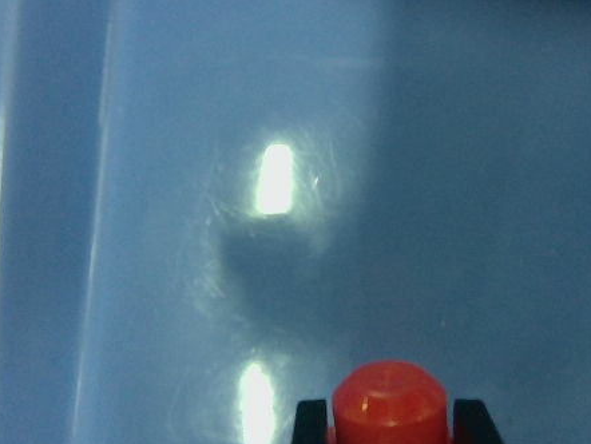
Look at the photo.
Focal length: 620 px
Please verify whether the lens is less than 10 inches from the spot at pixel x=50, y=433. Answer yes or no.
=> Yes.
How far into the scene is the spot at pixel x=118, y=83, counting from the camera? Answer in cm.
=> Approximately 17.0 centimeters.
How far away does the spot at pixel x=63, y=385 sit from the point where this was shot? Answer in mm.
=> Approximately 189 millimeters.
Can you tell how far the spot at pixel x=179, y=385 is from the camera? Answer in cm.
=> Approximately 19.1 centimeters.
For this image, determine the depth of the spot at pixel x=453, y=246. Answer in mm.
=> Approximately 173 millimeters.
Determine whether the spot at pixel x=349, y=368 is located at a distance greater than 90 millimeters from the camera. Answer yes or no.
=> Yes.
